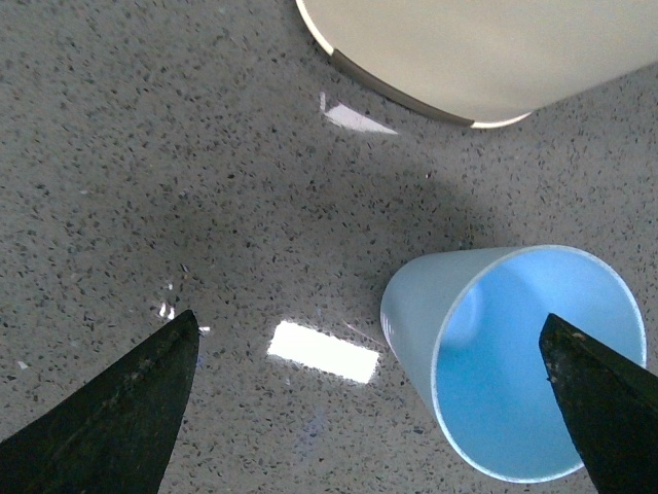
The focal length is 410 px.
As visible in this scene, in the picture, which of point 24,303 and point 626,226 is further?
point 626,226

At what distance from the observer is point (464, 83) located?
15.1 cm

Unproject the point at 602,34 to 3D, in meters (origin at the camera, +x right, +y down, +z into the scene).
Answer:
(0.071, -0.057, 0.106)

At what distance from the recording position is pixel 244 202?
0.613ft

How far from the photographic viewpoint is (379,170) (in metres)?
0.20

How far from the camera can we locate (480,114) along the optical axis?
0.580ft

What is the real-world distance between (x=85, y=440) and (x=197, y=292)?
12.5 centimetres

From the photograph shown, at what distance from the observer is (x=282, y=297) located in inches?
7.60

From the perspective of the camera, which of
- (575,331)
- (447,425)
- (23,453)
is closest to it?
(23,453)

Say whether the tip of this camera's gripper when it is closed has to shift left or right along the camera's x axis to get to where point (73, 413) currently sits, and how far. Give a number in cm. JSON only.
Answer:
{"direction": "left", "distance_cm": 5.2}

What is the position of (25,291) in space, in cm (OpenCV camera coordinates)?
(-12.6, 1.6, 16.9)

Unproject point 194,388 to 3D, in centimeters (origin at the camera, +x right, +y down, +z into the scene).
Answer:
(-6.1, 6.2, 18.7)

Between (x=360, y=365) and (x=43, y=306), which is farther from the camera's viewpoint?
(x=360, y=365)

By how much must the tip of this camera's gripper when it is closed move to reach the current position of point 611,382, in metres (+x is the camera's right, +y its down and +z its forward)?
(0.045, 0.007, -0.023)

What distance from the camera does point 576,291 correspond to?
146 mm

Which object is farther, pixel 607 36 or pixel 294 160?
pixel 294 160

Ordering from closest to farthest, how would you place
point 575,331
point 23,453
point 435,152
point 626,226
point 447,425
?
point 23,453 → point 575,331 → point 447,425 → point 435,152 → point 626,226

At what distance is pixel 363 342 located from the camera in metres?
0.20

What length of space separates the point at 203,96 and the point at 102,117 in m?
0.04

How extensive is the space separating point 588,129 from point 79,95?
25.5 centimetres

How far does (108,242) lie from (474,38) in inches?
6.29

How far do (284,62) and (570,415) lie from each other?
0.17m

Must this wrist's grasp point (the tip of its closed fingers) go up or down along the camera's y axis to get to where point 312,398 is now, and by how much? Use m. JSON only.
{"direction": "down", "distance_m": 0.052}

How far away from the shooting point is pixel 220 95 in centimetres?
18.2

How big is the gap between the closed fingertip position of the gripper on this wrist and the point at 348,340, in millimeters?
102

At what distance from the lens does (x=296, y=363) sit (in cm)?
19.6
